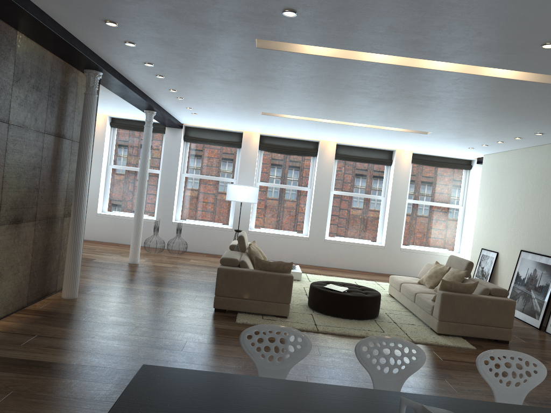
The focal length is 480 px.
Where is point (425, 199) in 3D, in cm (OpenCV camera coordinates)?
(372, -18, 1185)

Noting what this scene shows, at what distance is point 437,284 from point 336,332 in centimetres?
274

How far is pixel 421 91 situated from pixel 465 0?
8.27 feet

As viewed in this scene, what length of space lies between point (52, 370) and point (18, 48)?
121 inches

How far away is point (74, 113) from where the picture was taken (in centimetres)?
616

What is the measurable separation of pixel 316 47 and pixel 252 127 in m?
5.81

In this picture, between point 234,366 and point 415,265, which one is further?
point 415,265

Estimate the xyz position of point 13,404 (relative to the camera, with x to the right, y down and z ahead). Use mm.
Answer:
(-1783, 1344, 3244)

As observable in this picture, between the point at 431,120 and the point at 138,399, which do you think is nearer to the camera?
the point at 138,399

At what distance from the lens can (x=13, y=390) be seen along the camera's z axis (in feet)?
11.3

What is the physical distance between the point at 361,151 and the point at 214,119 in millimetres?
3906

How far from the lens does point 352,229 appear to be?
11804mm

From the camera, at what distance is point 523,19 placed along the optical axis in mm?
3241

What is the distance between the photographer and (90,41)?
5022 mm

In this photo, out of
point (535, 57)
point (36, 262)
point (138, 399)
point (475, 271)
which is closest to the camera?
point (138, 399)

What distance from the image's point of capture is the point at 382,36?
3886 millimetres

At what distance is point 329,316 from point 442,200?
21.2 feet

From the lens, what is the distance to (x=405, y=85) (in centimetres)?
532

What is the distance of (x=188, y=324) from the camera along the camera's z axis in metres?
5.56

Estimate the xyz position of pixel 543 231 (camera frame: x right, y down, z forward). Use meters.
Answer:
(4.45, 0.42, 7.92)

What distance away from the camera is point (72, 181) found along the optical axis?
250 inches

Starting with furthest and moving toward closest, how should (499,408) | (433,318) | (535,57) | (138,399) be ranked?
(433,318) → (535,57) → (499,408) → (138,399)

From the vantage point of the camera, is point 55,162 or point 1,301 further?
point 55,162
